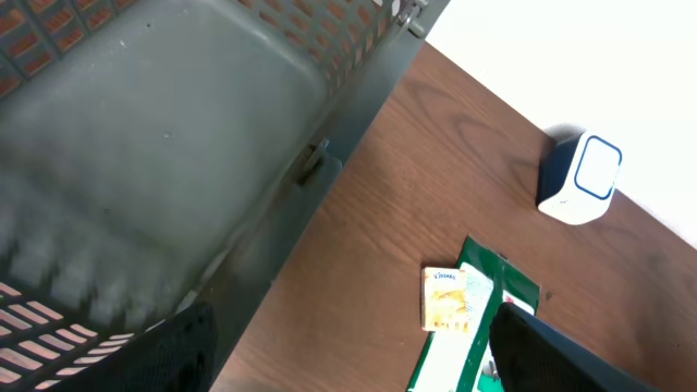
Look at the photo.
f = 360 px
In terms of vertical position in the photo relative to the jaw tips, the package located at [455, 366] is further down.
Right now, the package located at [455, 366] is 39 centimetres from the gripper tips.
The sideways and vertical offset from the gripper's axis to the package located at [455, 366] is 13 centimetres to the right and 30 centimetres down.
